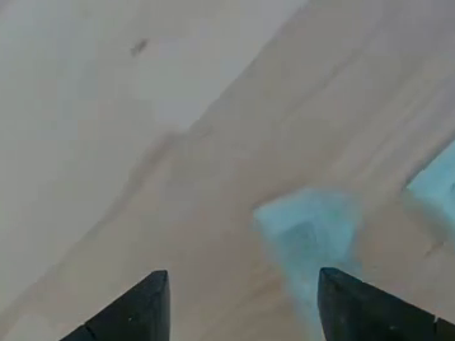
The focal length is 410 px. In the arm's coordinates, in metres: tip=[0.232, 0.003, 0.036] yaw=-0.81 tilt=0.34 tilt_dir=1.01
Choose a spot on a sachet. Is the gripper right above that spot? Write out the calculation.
Sachet: pixel (304, 236)
Spot straight below the gripper: (240, 258)
Offset right in the picture: about 0.023 m
Offset up in the picture: about 0.008 m
Picture right, in the arm's axes = (cos(yaw), sin(yaw)) = (cos(-0.81), sin(-0.81)) = (0.689, -0.724)
Picture up, in the arm's axes = (-sin(yaw), cos(yaw)) = (0.724, 0.689)
Move = offset right * picture right + offset up * picture up = 0.023 * (0.689, -0.724) + 0.008 * (0.724, 0.689) = (0.022, -0.011) m
Target = tip + move = (0.232, 0.003) + (0.022, -0.011) = (0.254, -0.008) m
Length of the move = sqrt(0.022^2 + (-0.011)^2) = 0.025 m
Lined up (within 0.02 m)? 0.025 >= 0.02, so no
